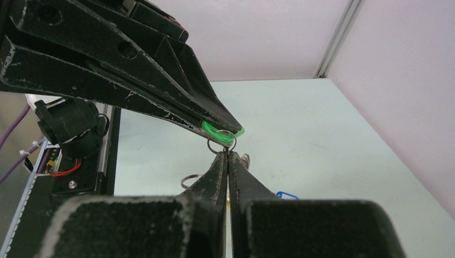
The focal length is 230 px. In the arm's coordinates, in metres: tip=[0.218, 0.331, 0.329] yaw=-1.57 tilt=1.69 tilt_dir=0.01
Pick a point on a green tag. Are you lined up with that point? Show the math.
Green tag: pixel (207, 127)
Going straight down, the gripper lands: below the picture
Gap right in the picture: about -0.015 m
Gap up in the picture: about 0.009 m
Picture right, in the arm's axes = (cos(yaw), sin(yaw)) = (cos(-1.57), sin(-1.57)) = (0.001, -1.000)
Picture up, in the arm's axes = (-sin(yaw), cos(yaw)) = (1.000, 0.001)
Move = gap right * picture right + gap up * picture up = -0.015 * (0.001, -1.000) + 0.009 * (1.000, 0.001) = (0.009, 0.015) m
Target = tip + move = (0.218, 0.331) + (0.009, 0.015) = (0.227, 0.346) m
Distance to move = sqrt(0.009^2 + 0.015^2) = 0.017 m
Lined up (within 0.02 m)? 0.017 < 0.02, so yes
